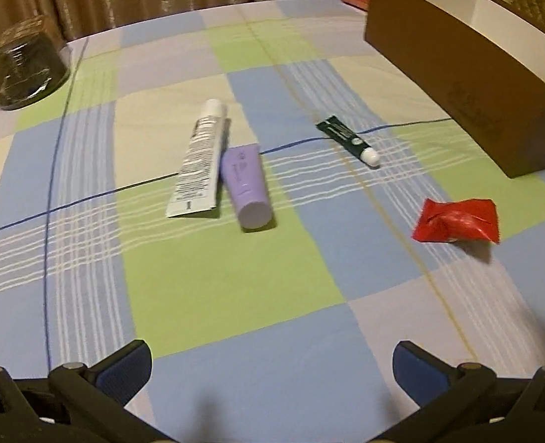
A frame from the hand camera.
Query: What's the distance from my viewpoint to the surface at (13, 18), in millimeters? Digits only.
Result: 1045
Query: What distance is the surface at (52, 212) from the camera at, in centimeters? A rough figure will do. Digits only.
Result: 31
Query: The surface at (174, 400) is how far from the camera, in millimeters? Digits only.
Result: 208
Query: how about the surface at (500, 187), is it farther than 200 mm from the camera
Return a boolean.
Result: True
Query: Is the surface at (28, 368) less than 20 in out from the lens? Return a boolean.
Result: True
